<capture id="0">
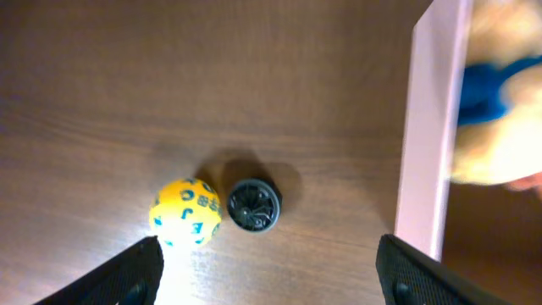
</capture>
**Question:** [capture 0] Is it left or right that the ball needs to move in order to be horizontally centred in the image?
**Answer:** right

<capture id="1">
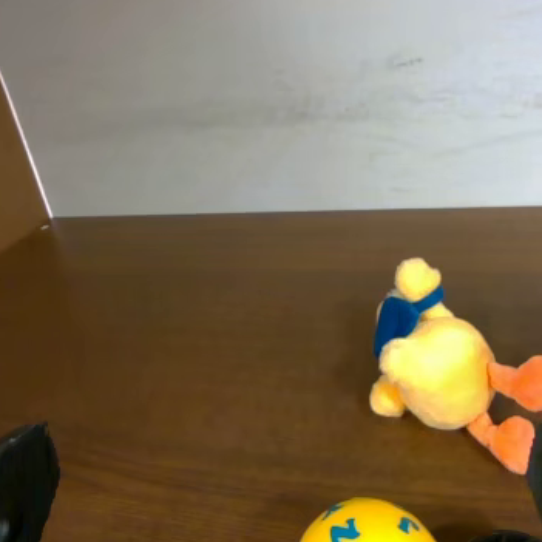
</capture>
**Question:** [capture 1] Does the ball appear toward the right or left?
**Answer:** right

